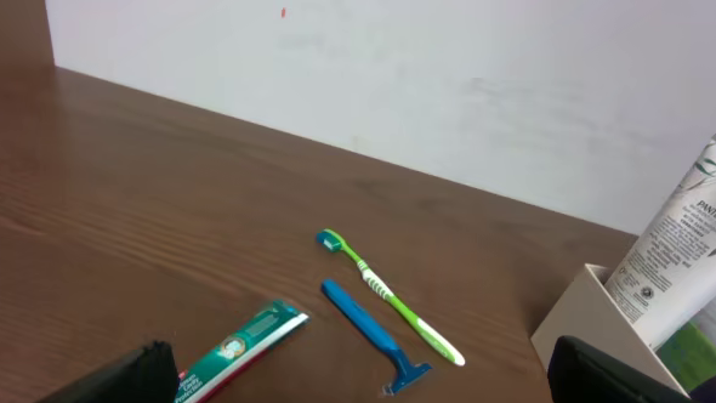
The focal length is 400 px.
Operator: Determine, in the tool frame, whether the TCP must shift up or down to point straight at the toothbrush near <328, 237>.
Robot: In gripper coordinates, the vertical direction toward the toothbrush near <328, 237> is down.
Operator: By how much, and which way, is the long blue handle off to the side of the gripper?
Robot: My estimate is 1.2 centimetres to the left.
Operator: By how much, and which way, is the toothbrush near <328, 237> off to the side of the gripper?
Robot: My estimate is 2.6 centimetres to the left.
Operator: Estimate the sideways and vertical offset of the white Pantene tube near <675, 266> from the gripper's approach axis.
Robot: It's 20.9 centimetres to the right and 6.7 centimetres down.
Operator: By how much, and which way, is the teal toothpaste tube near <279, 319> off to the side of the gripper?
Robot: My estimate is 5.5 centimetres to the left.
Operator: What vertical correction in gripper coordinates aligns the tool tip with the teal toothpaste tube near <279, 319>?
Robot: Shift 12.5 centimetres down.
